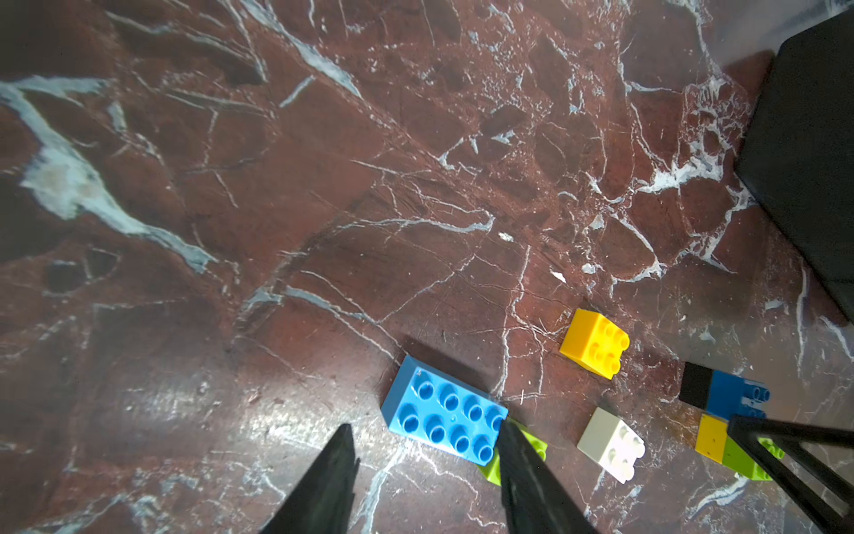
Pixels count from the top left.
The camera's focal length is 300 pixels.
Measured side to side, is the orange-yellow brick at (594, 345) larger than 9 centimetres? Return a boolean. False
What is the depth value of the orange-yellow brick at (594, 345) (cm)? 19.1 centimetres
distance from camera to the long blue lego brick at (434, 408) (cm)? 15.3 centimetres
